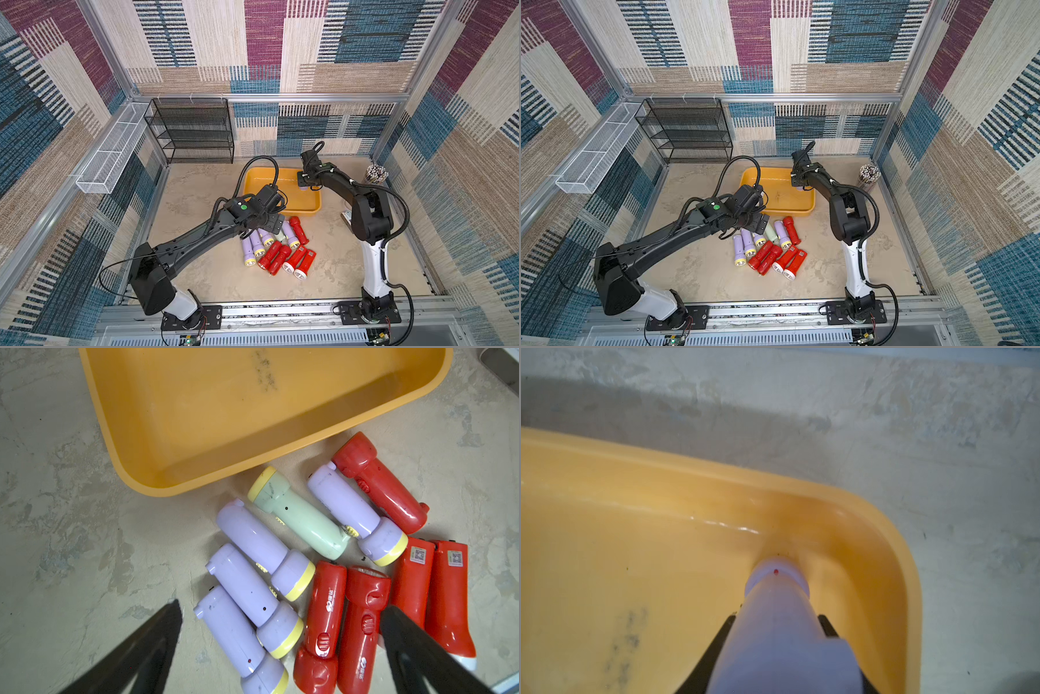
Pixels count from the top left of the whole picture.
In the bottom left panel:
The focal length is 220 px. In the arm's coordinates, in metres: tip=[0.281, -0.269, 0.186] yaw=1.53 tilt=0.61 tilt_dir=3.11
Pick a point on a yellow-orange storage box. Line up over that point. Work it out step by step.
Yellow-orange storage box: at (251, 392)
Going straight down, the gripper lands at: (284, 566)
Gap right in the picture ≈ -0.041 m
Gap up in the picture ≈ 0.200 m
Picture right, in the arm's axes = (cos(yaw), sin(yaw)) = (cos(1.53), sin(1.53)) = (0.041, 0.999)
Picture up, in the arm's axes = (-sin(yaw), cos(yaw)) = (-0.999, 0.041)
Move = gap right × picture right + gap up × picture up = -0.041 × (0.041, 0.999) + 0.200 × (-0.999, 0.041) = (-0.201, -0.033) m
New position = tip + move = (0.281, -0.269) + (-0.201, -0.033) = (0.080, -0.302) m
Distance to move = √((-0.201)² + (-0.033)²) = 0.204 m
Lined up before the move (within 0.02 m)? 0.204 ≥ 0.02, so no
